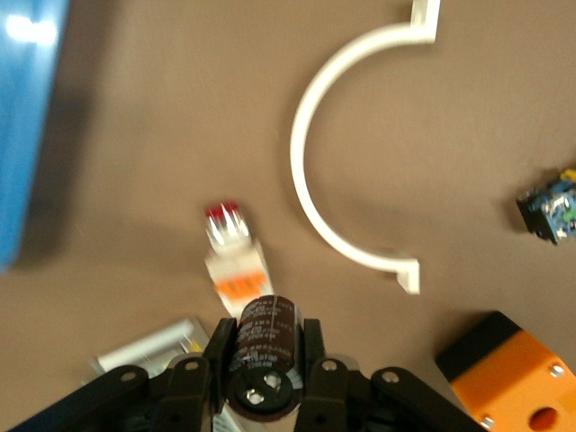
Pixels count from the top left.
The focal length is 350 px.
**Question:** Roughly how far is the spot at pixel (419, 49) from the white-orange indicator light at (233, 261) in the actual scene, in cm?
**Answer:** 19.1

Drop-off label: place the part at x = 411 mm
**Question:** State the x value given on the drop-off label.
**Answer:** 411 mm

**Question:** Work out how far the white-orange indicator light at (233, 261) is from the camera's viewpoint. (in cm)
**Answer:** 23.9

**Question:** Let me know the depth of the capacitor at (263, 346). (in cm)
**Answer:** 12.4

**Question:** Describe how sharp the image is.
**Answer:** Somewhat blurry and grainy

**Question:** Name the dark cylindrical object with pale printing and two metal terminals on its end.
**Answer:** A capacitor

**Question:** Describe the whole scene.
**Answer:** Several parts are spread over a plain brown surface, with a black gripper at the bottom beside a dark cylindrical component. A curved white piece lies above it, with a small red-topped item to its left and a blue object at the left edge. On the right are a small blue electronic part and an orange and black block.

